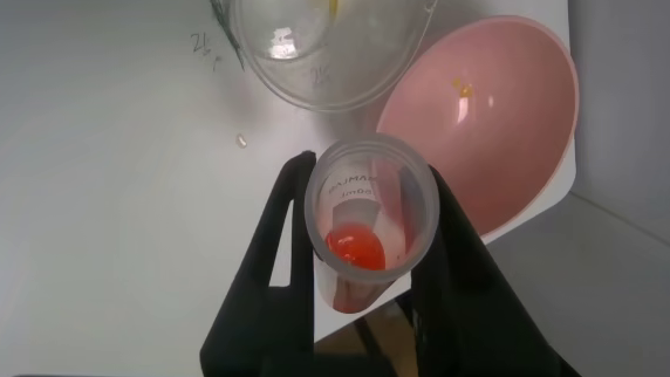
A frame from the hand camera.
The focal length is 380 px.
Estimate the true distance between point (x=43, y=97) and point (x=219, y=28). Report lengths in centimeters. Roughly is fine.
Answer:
Looks like 11 centimeters.
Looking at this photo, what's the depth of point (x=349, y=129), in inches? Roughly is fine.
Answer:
Looks like 11 inches.
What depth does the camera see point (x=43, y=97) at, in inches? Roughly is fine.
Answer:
That's 8 inches.
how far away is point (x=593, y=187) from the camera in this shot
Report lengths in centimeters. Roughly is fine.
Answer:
It's about 39 centimeters away.
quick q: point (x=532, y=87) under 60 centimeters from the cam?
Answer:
Yes.
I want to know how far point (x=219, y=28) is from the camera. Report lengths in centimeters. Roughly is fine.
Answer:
Roughly 23 centimeters from the viewpoint.
